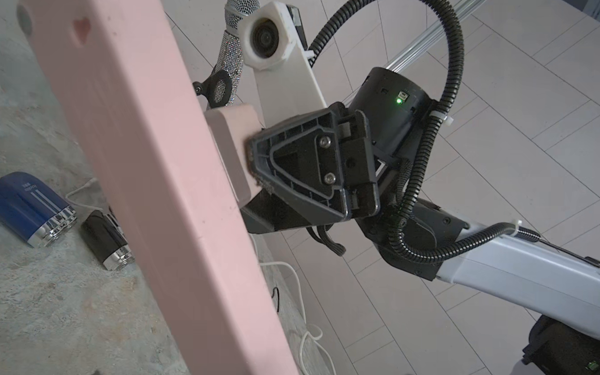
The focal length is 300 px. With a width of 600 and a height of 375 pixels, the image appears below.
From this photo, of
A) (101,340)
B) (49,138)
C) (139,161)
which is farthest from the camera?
(49,138)

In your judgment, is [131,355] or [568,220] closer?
[131,355]

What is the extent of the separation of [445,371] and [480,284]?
22.35 inches

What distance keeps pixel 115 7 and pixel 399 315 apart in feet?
2.89

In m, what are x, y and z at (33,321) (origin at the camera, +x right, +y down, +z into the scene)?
(-0.217, 0.102, 0.206)

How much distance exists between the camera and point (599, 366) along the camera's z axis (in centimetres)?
32.0

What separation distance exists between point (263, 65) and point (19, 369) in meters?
0.28

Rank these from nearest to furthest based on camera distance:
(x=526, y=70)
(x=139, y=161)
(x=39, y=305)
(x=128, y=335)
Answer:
(x=139, y=161) → (x=39, y=305) → (x=128, y=335) → (x=526, y=70)

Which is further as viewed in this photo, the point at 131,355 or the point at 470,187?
the point at 470,187

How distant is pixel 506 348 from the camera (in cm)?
72.6

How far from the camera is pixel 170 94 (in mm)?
96

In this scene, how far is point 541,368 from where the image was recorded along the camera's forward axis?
34.9cm

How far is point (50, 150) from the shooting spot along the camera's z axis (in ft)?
1.11

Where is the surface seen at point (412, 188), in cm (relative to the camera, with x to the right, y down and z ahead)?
(8.2, 0.2, 24.5)

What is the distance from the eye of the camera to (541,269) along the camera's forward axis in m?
0.30

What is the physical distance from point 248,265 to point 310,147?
85mm

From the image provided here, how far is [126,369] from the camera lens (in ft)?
0.84

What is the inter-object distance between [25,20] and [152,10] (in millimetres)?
40

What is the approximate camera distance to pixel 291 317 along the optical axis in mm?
726

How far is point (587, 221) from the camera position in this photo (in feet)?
2.44

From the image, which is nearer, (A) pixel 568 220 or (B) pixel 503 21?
(A) pixel 568 220

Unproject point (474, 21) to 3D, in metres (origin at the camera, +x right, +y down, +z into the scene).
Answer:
(0.478, -0.430, 0.985)

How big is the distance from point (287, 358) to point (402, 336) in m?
0.78
